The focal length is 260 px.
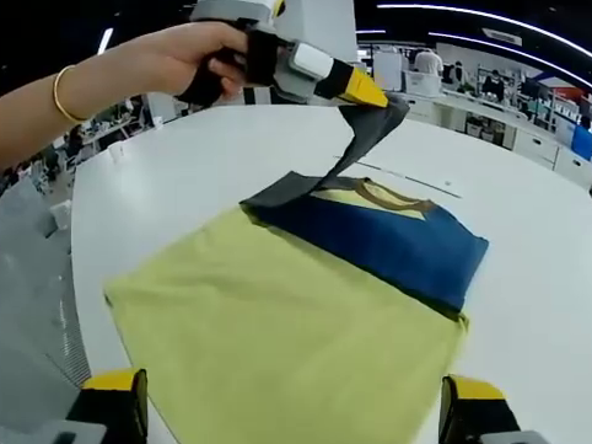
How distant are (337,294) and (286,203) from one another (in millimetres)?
180

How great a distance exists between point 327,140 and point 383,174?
24.5 cm

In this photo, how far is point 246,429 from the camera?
0.14 m

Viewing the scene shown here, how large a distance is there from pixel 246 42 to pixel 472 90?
5.83 meters

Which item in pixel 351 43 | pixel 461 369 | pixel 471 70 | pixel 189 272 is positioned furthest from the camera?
pixel 471 70

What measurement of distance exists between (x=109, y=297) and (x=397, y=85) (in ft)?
8.51

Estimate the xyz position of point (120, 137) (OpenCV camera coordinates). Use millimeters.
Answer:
(-3678, -1947, 4433)

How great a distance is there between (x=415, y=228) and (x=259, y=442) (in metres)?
0.29

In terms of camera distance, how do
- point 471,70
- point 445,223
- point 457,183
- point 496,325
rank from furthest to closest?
point 471,70, point 457,183, point 445,223, point 496,325

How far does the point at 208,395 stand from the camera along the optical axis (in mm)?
163

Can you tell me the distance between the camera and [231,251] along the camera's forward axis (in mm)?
305

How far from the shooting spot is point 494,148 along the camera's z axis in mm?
663

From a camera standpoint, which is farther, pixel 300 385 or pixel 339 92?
pixel 339 92

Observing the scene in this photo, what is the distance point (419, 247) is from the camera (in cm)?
27.8

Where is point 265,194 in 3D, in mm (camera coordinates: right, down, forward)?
(-48, -44, 415)

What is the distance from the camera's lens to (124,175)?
711 millimetres

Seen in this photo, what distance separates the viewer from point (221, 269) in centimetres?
28.1

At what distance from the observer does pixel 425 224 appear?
0.32 metres

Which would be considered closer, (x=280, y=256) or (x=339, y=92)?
(x=339, y=92)

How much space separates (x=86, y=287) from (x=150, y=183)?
356mm

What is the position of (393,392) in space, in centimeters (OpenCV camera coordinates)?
(7.2, 12.0, 14.8)

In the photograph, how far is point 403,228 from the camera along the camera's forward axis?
31.2cm

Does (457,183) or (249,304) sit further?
(457,183)
